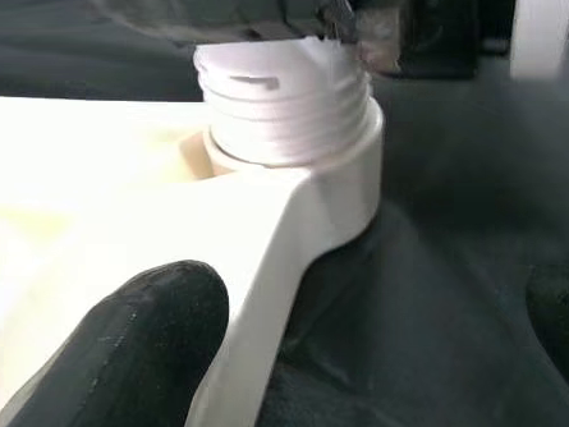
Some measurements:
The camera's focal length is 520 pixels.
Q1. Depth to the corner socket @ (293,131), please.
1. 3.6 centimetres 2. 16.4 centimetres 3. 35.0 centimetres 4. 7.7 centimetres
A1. 2

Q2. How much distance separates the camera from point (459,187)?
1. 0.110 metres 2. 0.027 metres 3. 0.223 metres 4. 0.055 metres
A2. 3

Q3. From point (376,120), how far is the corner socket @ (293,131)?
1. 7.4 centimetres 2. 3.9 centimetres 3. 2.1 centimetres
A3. 2

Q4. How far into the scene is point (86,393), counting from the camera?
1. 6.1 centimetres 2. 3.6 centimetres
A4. 1

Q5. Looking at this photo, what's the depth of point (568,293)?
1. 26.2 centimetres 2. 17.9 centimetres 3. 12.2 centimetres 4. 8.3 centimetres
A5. 4

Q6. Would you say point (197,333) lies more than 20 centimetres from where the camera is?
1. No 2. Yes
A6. 1

